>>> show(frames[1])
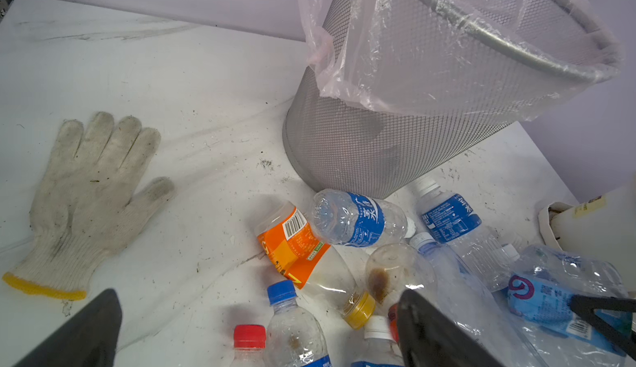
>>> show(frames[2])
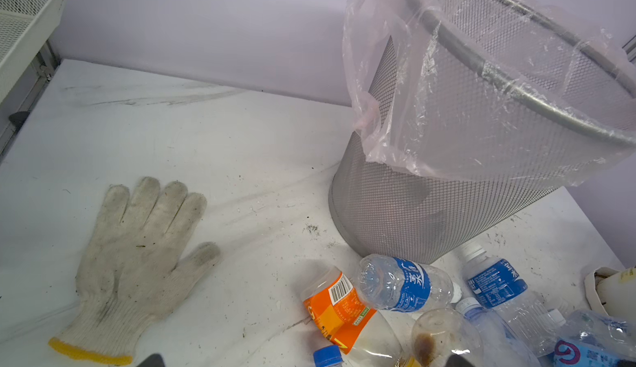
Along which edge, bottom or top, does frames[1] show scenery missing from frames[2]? Bottom.
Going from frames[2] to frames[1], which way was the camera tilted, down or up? Down.
